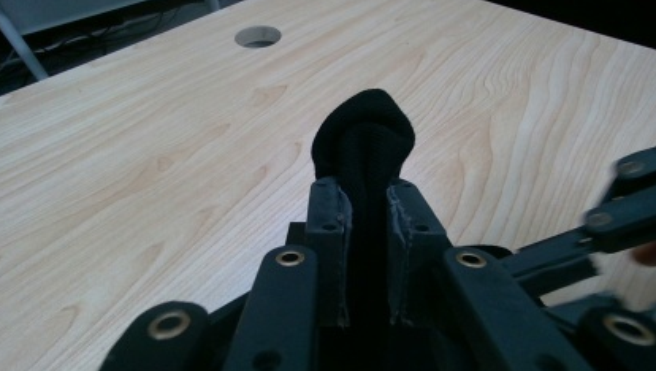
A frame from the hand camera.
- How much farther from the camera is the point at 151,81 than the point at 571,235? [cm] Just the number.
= 19.3
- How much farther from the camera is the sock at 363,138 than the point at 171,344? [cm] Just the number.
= 5.7
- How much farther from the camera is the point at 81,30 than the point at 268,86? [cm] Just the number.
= 124.8
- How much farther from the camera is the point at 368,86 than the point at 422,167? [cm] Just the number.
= 6.2
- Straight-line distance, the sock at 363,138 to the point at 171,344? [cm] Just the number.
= 7.9
